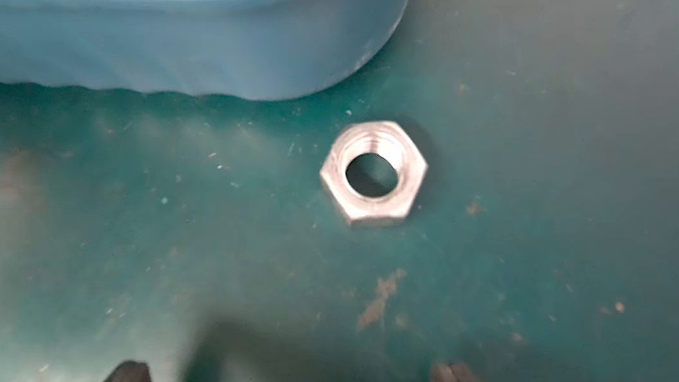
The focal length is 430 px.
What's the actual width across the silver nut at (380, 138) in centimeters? 2.5 cm
